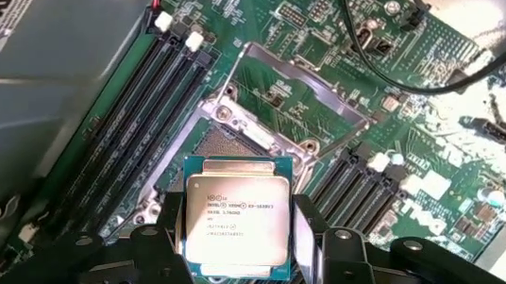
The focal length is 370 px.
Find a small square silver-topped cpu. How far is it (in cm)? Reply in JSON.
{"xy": [238, 208], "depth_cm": 14.0}
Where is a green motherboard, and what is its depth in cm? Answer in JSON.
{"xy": [456, 165], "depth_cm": 20.3}
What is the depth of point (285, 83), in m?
0.214
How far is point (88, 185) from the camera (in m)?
0.230
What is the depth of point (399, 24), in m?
0.205
